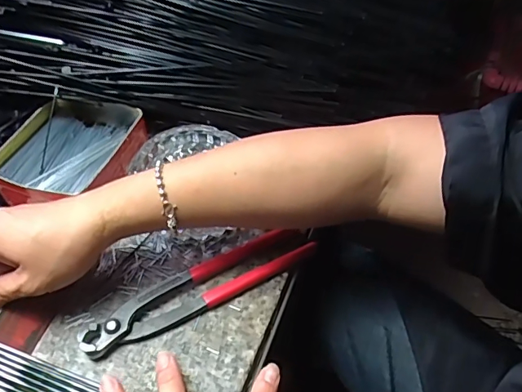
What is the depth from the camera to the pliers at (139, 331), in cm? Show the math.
Edges: (83, 352), (315, 242)
Real size across the view: about 20.8 cm
Size in pixels = sqrt((315 - 83)^2 + (352 - 242)^2) = 257 px
Focal length: about 470 px
Distance from the camera = focal length * real size / size in pixels = 470 * 20.8 / 257 = 38.0 cm
